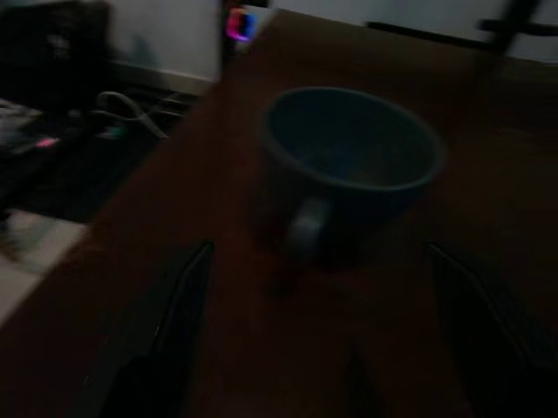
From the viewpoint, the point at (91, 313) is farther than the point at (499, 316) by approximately 8.8 centimetres.
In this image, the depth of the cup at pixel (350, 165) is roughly 22.6 centimetres.
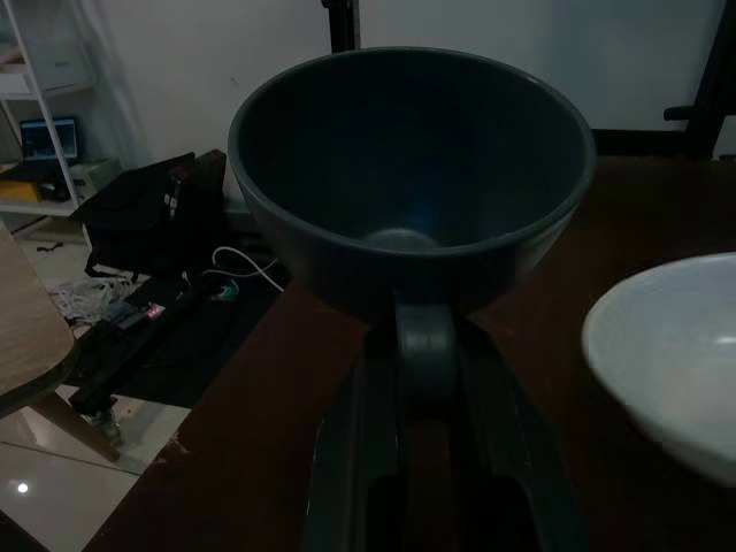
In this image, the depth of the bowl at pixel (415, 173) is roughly 16.8 centimetres.
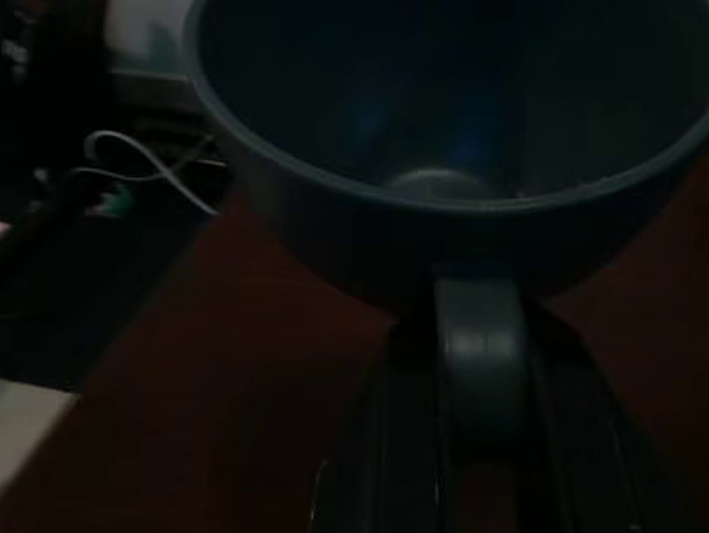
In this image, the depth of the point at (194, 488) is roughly 22.0 centimetres.
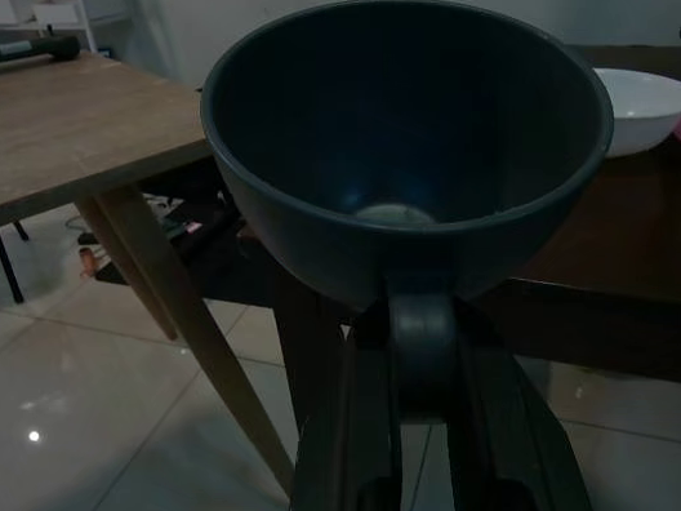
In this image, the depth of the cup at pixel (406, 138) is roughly 16.7 centimetres.
